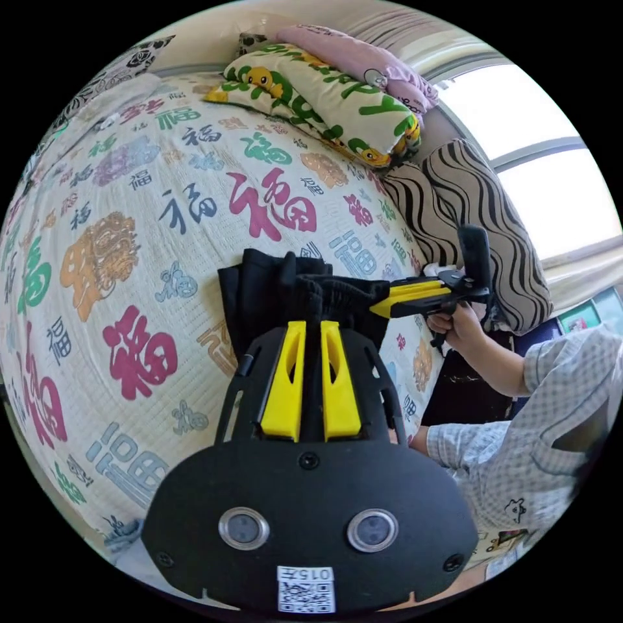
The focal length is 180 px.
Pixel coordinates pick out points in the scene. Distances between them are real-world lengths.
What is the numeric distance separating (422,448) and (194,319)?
625mm

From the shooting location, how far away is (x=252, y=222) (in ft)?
0.878

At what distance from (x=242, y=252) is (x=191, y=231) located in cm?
8.6

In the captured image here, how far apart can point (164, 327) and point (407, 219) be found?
835 mm

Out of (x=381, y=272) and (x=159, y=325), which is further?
(x=381, y=272)

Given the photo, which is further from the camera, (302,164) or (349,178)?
(349,178)

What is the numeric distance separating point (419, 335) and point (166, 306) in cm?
61.3

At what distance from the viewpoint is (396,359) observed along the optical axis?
0.419 m

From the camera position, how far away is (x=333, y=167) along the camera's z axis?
0.441m

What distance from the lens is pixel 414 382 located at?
457mm

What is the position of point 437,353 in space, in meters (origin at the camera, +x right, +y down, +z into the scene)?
(0.467, 0.133, 0.587)

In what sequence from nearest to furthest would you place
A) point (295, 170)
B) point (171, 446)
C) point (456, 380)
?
point (171, 446) → point (295, 170) → point (456, 380)

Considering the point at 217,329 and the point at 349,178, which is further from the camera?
the point at 349,178

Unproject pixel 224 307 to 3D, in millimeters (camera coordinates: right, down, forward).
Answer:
(-116, -13, 222)

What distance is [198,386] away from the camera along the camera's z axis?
193 mm

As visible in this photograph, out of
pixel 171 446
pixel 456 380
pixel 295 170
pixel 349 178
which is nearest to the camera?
pixel 171 446

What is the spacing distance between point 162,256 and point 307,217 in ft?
0.889

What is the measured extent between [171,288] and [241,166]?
0.909 ft

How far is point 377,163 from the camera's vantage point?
0.521 m

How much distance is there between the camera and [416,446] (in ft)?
1.329

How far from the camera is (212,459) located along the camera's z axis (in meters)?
0.044

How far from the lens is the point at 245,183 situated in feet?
0.891

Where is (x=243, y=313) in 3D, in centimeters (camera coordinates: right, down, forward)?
(-9.0, -0.5, 22.2)
